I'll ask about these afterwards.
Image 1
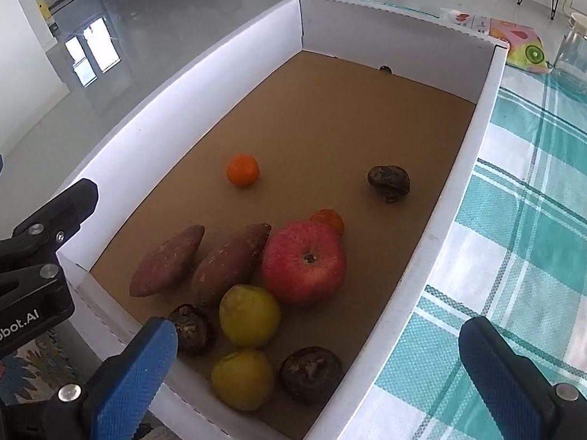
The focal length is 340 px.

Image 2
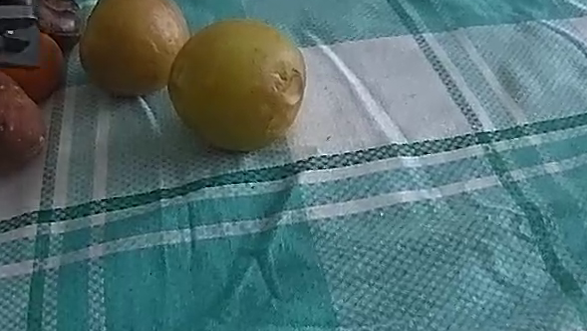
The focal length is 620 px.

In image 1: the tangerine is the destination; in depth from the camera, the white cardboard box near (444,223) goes farther
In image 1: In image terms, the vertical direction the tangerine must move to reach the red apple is down.
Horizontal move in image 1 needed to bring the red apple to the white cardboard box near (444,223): right.
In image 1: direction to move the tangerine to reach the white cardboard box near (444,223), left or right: right
